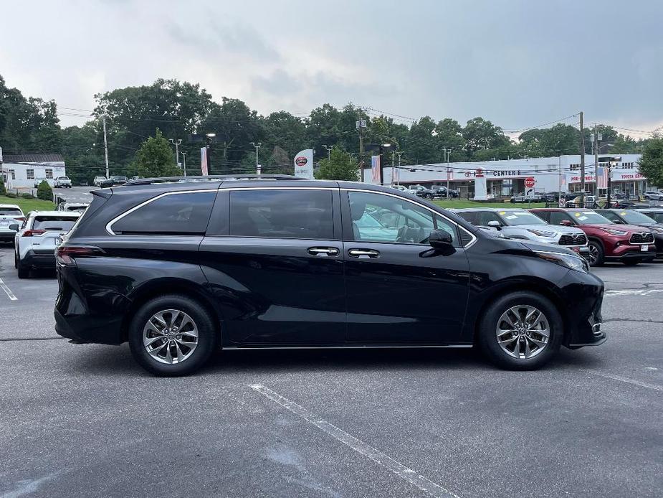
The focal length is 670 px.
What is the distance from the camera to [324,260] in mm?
6199

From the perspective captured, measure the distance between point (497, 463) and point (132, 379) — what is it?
353 cm

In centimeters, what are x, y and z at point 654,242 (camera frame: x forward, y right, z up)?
(1778, 858, 16)

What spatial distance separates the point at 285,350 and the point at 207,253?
1606mm

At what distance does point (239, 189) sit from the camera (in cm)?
644

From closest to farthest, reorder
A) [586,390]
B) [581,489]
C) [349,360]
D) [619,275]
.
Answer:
[581,489]
[586,390]
[349,360]
[619,275]

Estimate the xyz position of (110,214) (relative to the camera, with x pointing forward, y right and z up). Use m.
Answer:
(6.36, -2.11, 0.33)

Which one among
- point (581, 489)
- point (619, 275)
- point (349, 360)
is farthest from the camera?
point (619, 275)

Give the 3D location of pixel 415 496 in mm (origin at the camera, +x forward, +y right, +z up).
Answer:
(3715, 466, -1372)

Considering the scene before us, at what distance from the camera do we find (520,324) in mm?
6426

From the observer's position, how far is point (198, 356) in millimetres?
6184

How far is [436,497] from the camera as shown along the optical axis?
3.70 m

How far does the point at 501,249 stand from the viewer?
21.0ft

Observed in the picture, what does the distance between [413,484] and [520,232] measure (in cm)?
1418

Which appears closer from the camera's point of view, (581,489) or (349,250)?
(581,489)

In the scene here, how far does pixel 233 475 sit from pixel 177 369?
7.69 feet

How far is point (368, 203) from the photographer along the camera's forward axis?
6.48 meters

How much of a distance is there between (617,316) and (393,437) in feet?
20.3

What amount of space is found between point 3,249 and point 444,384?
23998 millimetres

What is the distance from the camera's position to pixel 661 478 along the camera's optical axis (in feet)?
13.0

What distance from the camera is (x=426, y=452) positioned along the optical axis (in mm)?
4348

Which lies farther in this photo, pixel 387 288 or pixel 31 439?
pixel 387 288

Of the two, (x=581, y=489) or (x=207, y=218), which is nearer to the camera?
(x=581, y=489)
